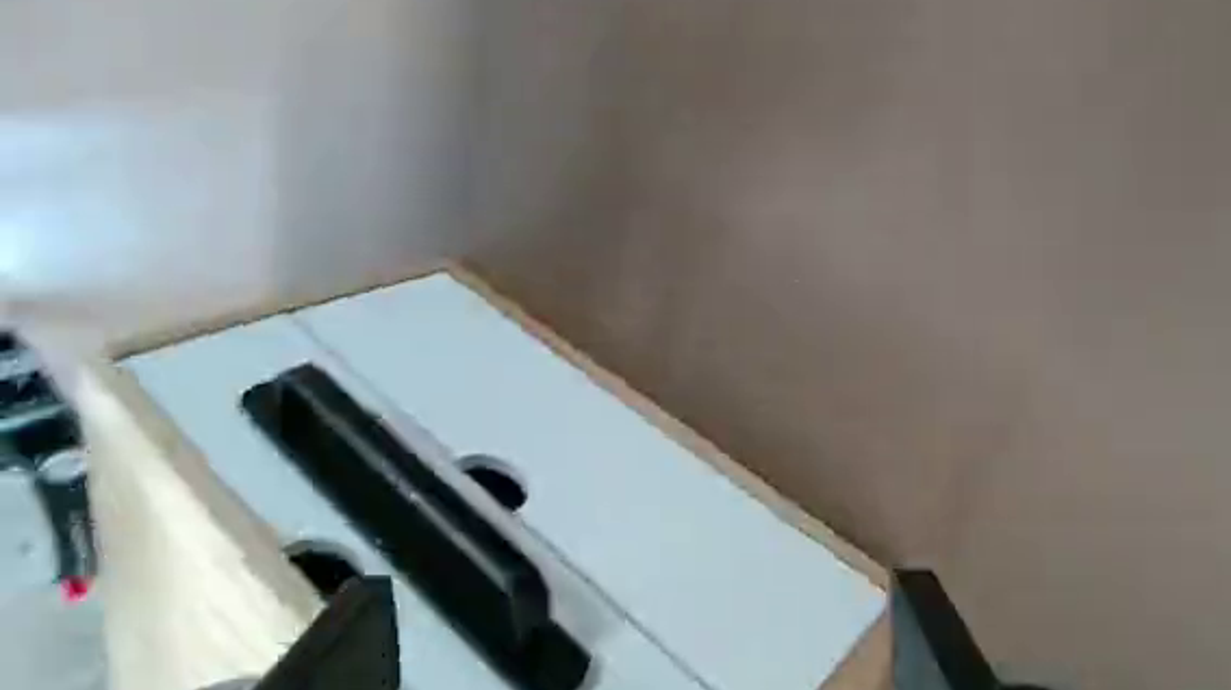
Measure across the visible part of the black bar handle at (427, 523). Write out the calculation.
True size ≈ 3.3 cm
Edges: (392, 559), (456, 495)
Size in the image = √((456 − 392)² + (559 − 495)²) = 91 px
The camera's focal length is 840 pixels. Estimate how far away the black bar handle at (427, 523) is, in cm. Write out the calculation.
Distance from the camera = focal length × true size / size in the image = 840 × 3.3 / 91 = 30.5 cm
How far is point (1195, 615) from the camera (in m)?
0.306
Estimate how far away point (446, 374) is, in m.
0.420
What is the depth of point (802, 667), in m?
0.320
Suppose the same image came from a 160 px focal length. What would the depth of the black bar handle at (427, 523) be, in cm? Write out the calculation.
Distance from the camera = focal length × true size / size in the image = 160 × 3.3 / 91 = 5.8 cm
